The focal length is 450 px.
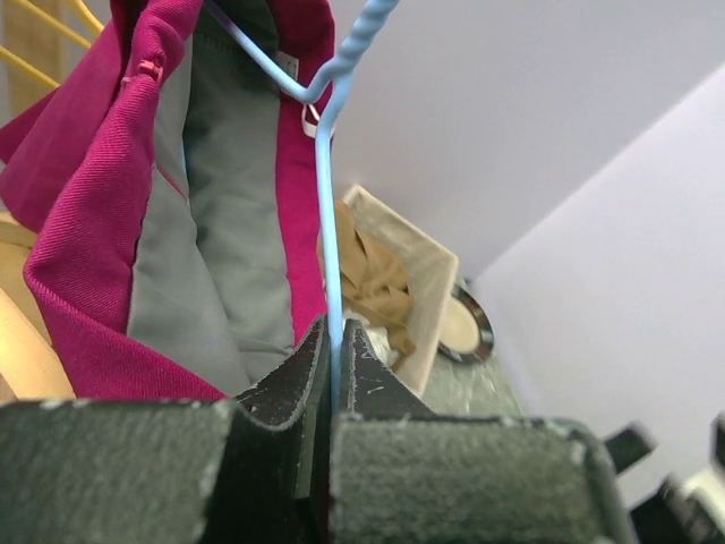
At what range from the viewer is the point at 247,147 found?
0.795ft

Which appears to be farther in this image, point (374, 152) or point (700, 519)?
point (374, 152)

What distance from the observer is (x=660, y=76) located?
2.482 feet

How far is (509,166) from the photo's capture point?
0.868 meters

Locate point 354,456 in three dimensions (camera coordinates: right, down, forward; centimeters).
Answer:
(-0.1, 1.4, 3.3)

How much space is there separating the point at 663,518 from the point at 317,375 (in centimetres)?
30.3

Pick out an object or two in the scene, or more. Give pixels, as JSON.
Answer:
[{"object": "wire", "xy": [331, 226]}]

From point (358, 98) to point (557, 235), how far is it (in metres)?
0.578

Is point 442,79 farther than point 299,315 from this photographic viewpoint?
Yes

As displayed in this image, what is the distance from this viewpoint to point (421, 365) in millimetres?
667

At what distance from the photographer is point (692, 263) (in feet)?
2.549

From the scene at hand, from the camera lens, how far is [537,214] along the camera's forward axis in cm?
101.4

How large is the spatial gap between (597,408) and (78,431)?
1.021 m

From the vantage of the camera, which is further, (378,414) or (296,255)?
(296,255)

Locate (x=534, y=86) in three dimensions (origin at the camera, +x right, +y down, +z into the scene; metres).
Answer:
(0.285, -0.310, 0.725)

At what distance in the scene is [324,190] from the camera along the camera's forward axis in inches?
5.16

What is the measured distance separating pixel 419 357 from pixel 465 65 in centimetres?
45.3

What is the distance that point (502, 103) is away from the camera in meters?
0.742
